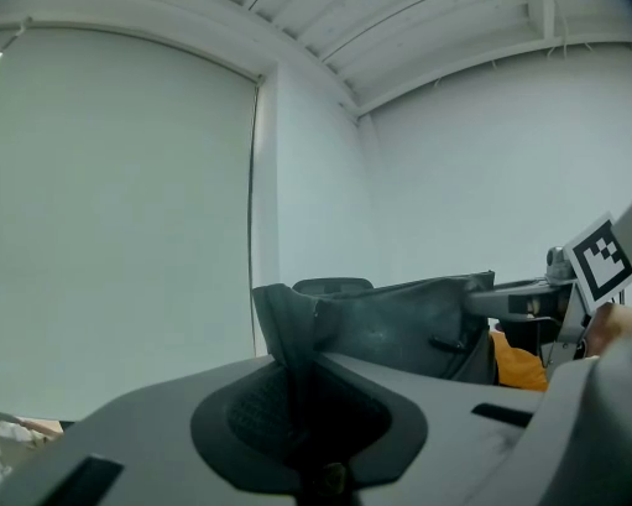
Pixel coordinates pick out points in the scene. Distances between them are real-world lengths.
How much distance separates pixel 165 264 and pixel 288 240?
1.781 feet

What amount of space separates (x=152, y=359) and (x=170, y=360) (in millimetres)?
71

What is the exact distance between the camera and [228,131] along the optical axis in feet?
3.012

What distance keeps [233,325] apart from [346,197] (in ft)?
3.653

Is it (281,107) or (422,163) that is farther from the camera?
(422,163)

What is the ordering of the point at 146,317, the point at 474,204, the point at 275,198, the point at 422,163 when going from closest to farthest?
1. the point at 146,317
2. the point at 275,198
3. the point at 474,204
4. the point at 422,163

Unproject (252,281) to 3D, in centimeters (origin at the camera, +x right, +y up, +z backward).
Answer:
(-32.6, -14.7, -92.6)

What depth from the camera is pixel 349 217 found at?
1.312 meters

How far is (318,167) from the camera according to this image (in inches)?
44.25

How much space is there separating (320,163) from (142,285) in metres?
1.156

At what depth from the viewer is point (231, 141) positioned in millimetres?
931

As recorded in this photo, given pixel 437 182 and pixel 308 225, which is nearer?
pixel 308 225

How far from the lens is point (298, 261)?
872 mm

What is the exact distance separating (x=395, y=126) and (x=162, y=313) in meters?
2.317

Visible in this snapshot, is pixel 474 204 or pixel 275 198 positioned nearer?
pixel 275 198

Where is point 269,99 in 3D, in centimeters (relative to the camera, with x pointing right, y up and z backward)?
(-28.6, 99.8, -100.2)

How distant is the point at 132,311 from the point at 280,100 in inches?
52.04

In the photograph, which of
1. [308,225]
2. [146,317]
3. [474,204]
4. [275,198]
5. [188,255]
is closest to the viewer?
[146,317]

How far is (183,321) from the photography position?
0.643m

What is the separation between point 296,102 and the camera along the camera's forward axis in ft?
3.525

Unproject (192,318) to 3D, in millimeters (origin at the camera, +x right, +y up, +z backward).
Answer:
(-523, -277, -671)

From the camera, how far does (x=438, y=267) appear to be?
4.465 ft

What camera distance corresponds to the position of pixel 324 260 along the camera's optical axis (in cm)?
102.0
